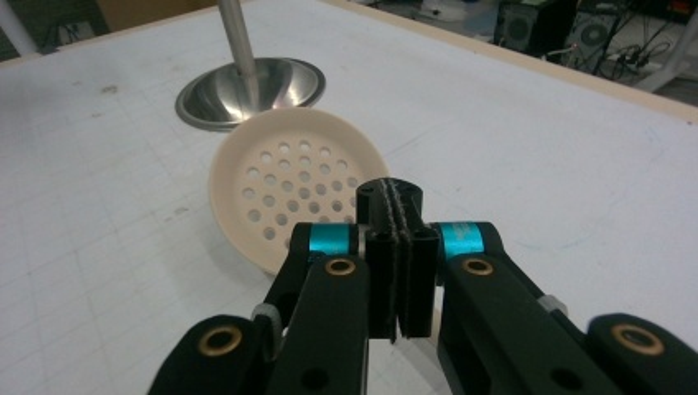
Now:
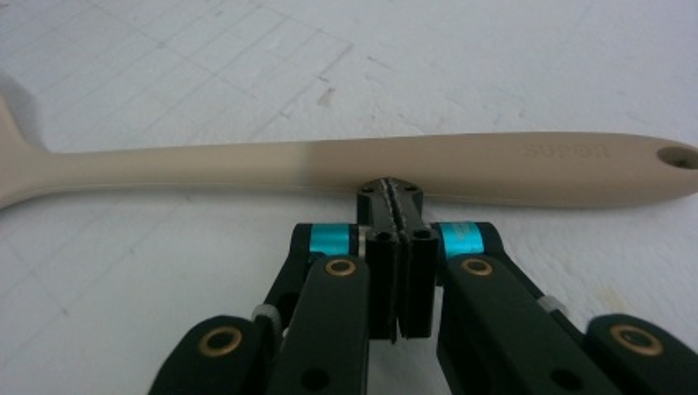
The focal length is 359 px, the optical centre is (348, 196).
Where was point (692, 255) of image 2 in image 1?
out of view
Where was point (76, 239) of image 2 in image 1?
out of view
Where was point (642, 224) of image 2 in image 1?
out of view
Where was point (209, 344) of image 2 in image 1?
on the gripper
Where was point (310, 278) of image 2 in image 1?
on the gripper
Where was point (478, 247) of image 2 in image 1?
on the gripper
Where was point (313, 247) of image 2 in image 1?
on the gripper
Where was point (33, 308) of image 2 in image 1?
out of view
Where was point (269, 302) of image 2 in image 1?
on the gripper
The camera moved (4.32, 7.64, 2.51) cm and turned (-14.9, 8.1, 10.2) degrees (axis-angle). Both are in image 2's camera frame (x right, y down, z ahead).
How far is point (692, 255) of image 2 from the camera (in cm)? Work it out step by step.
Same point in image 1: out of view, so can't triangulate
Estimated depth ≈ 10.0 cm
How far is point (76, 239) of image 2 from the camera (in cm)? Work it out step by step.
Same point in image 1: out of view, so can't triangulate
Estimated depth ≈ 11.5 cm
